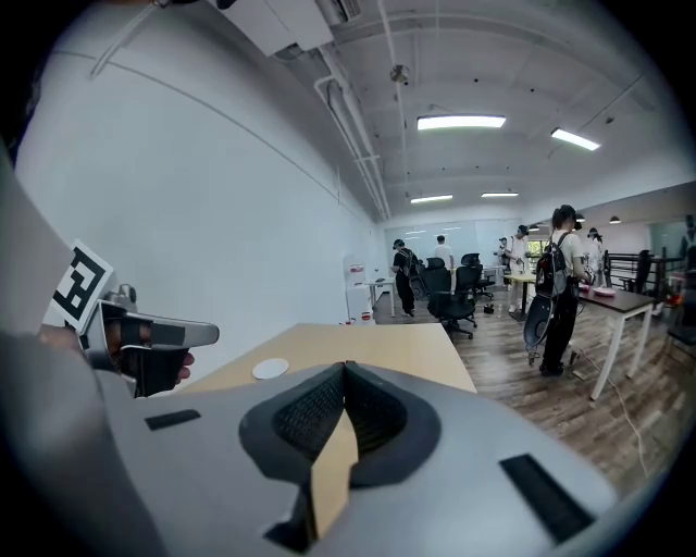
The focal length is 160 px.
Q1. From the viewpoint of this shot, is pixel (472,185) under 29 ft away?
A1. yes

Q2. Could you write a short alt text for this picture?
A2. A fisheye view over a gripper at a wooden table, with people standing around a bright room with office chairs.

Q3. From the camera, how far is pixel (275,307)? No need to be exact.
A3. It's 3 ft away.

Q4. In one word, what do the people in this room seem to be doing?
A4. Training

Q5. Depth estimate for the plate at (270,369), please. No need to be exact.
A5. Around 2 ft.

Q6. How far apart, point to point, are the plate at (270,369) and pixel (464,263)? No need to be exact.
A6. 8 ft or so.

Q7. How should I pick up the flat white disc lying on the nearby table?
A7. Grip it gently by its edge.

